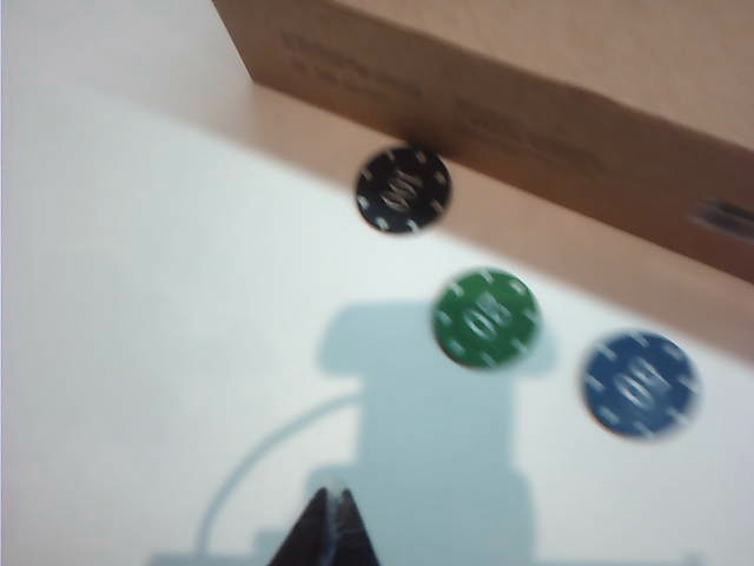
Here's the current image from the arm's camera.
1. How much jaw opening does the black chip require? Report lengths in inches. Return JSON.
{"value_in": 1.4}
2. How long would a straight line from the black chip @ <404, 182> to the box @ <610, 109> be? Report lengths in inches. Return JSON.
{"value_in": 3.4}
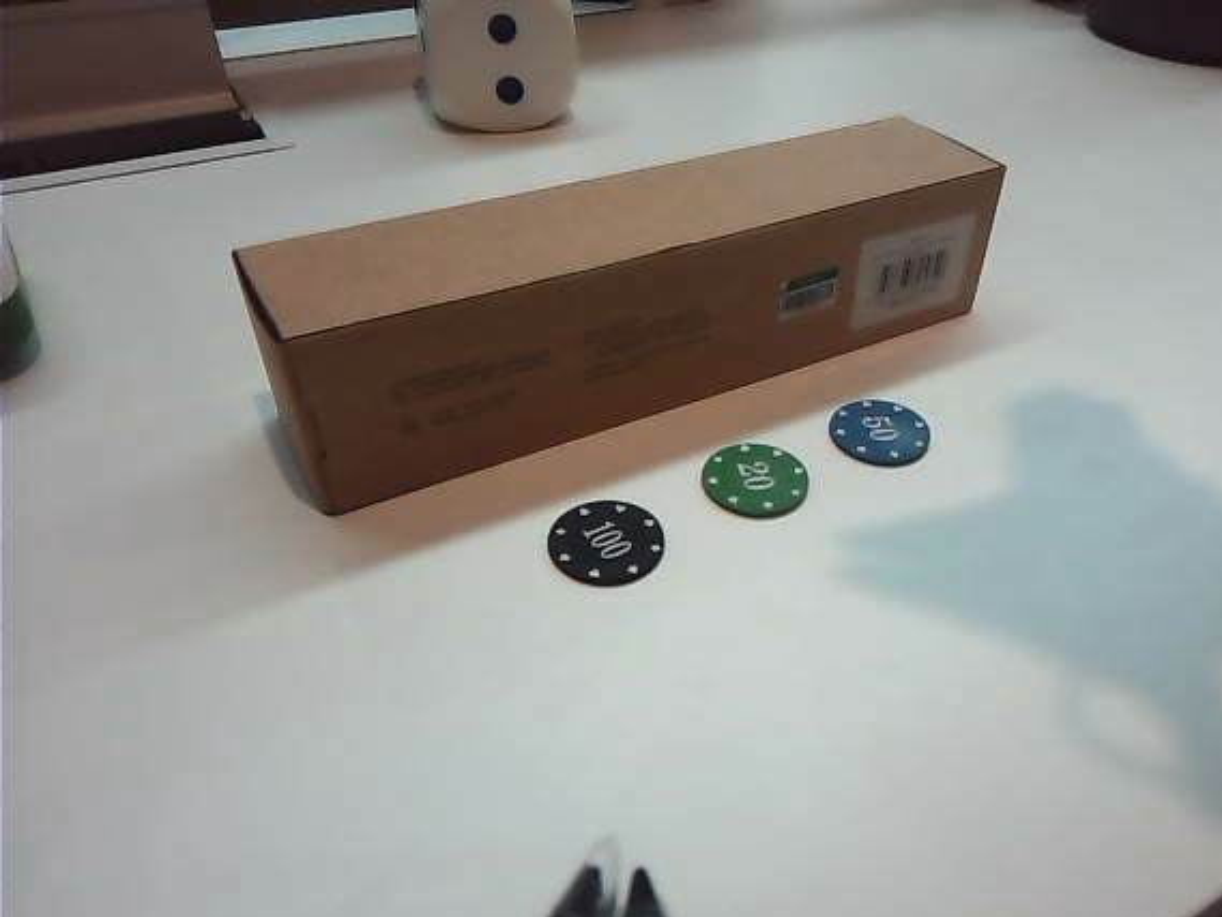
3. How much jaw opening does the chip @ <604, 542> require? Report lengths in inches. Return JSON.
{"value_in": 1.5}
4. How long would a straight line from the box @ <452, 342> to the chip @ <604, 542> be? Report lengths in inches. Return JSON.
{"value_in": 3.1}
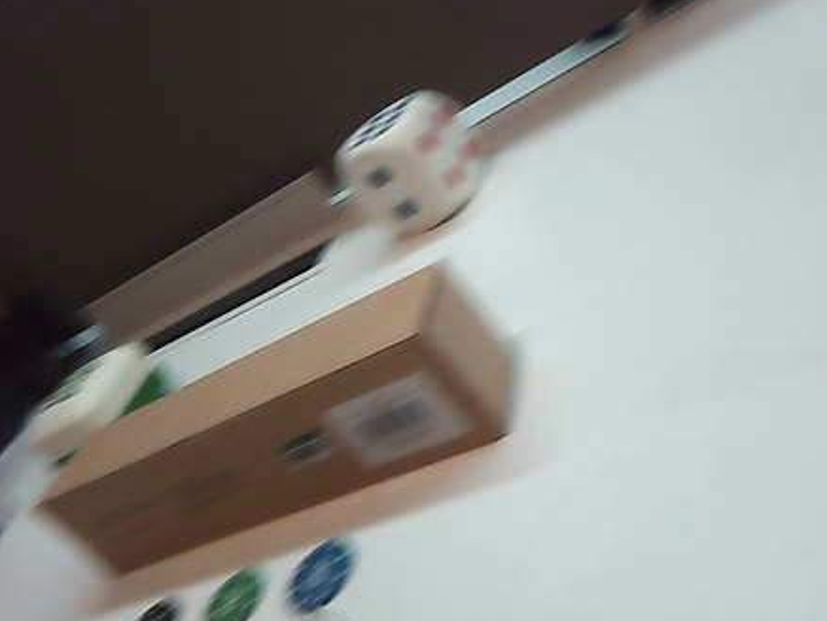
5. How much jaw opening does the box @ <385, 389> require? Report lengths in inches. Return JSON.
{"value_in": 3.4}
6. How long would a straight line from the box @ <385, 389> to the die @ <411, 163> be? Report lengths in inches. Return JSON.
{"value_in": 10.5}
